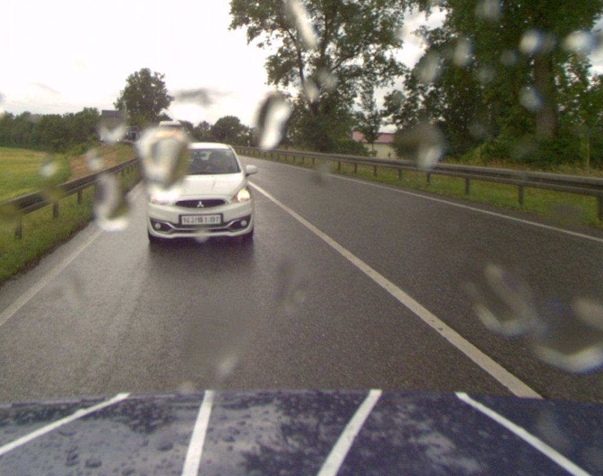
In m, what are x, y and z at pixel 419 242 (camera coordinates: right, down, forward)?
(1.75, 0.01, 8.16)

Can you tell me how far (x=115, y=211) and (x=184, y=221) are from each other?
5.27 metres

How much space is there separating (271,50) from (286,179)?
37669mm

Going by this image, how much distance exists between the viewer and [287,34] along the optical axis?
50838mm

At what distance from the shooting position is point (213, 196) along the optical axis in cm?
699

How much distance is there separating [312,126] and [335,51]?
10609mm

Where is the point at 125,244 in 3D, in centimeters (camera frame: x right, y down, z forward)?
(-285, 13, 771)

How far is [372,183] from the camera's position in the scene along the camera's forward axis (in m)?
17.6

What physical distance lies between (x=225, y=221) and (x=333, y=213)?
4457mm

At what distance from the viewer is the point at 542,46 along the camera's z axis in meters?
26.4

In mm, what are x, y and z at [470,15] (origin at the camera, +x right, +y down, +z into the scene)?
(8407, -11200, 24972)

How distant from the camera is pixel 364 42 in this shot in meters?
47.0

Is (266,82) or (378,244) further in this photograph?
(266,82)

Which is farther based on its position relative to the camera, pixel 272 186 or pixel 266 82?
pixel 266 82

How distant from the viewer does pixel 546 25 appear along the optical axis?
2460cm

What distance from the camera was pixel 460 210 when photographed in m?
11.3

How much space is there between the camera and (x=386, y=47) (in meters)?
47.2

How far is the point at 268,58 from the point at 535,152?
3354cm

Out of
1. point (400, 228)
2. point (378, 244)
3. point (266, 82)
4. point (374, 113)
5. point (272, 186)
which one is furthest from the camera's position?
point (266, 82)

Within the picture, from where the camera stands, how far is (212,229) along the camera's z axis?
6684 millimetres

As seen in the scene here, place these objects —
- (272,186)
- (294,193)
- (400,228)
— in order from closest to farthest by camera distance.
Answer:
(400,228), (294,193), (272,186)

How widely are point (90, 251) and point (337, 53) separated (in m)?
48.4

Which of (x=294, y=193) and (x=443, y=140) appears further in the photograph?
(x=443, y=140)
